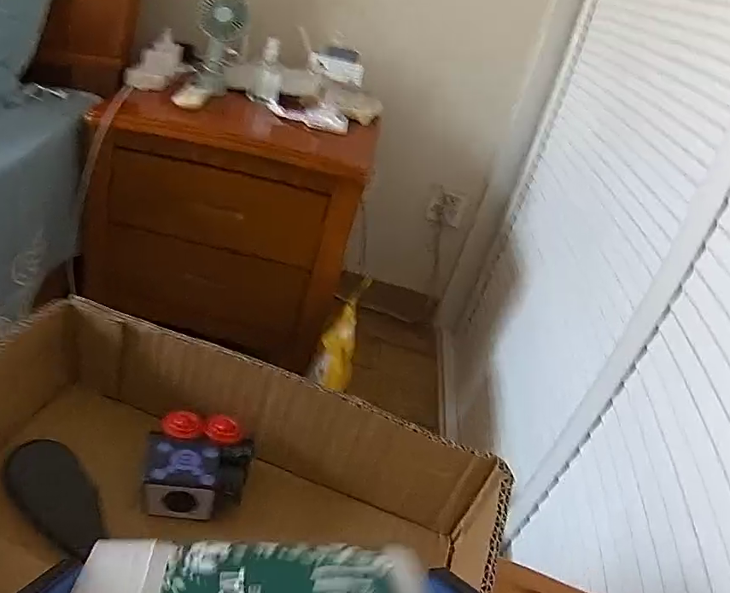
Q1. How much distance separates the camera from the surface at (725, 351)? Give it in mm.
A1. About 472 mm.

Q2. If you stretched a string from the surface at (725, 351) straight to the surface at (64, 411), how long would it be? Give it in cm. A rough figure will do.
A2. About 49 cm.

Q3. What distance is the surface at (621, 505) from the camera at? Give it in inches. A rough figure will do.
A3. About 22 in.

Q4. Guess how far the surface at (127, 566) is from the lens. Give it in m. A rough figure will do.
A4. About 0.10 m.

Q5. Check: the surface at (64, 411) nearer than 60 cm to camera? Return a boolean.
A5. True

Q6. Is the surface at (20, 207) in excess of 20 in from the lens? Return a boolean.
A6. True

